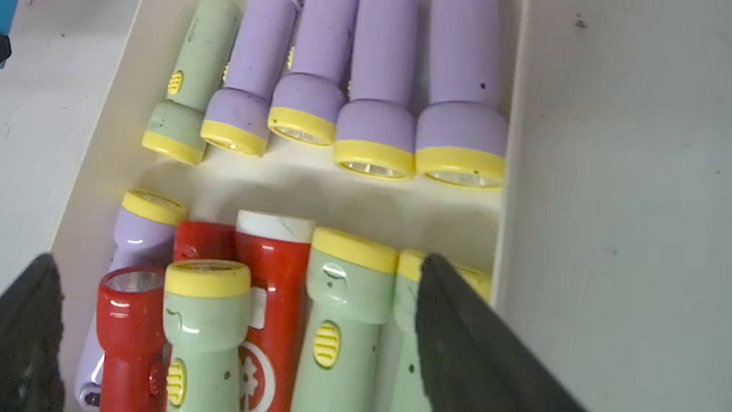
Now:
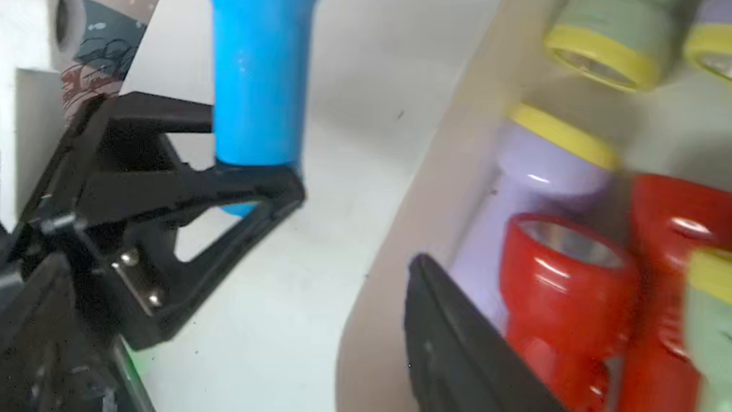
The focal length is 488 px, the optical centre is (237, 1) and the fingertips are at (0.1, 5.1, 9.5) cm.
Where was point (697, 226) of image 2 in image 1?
[192, 248]
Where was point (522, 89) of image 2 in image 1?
[133, 178]
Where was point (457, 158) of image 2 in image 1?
[88, 241]
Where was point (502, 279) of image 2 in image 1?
[97, 326]
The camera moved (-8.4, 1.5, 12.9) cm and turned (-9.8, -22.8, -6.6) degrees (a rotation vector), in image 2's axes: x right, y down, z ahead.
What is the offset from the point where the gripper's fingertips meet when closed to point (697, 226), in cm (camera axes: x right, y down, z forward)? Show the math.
Same point in image 1: (192, 248)
Lens distortion: small
Corrected for the turn = (192, 248) rotated by (9.8, 22.8, 6.6) degrees = (364, 161)
Shift in x = 364 - 697 = -333 px
Pixels from centre = 364 - 237 = 127 px
Depth = (focal length · move right - pixels from centre · move ahead) / shift = (488 · (-8.4) - 127 · 12.9) / (-333) = (-4099.2 - 1638.3) / (-333) = -5737.5 / (-333) = 17.2 cm
Right of the camera ≈ 16.3 cm
Down from the camera ≈ 7.4 cm
Offset = (right, down, depth) - fingertips = (16.3, 7.4, 17.2) - (0.1, 5.1, 9.5) = (16.2, 2.3, 7.7) cm
Between the fingers? no
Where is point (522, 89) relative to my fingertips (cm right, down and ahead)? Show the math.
Same point in image 1: (133, 178)
Lens distortion: small
Corrected for the turn = (133, 178) rotated by (9.8, 22.8, 6.6) degrees = (316, 85)
Shift in x = 316 - 522 = -206 px
Pixels from centre = 316 - 237 = 79 px
Depth = (focal length · move right - pixels from centre · move ahead) / shift = (488 · (-8.4) - 79 · 12.9) / (-206) = (-4099.2 - 1019.1) / (-206) = -5118.3 / (-206) = 24.8 cm
Right of the camera ≈ 14.4 cm
Down from the camera ≈ 4.2 cm
Offset = (right, down, depth) - fingertips = (14.4, 4.2, 24.8) - (0.1, 5.1, 9.5) = (14.3, -0.9, 15.3) cm
Between the fingers? no
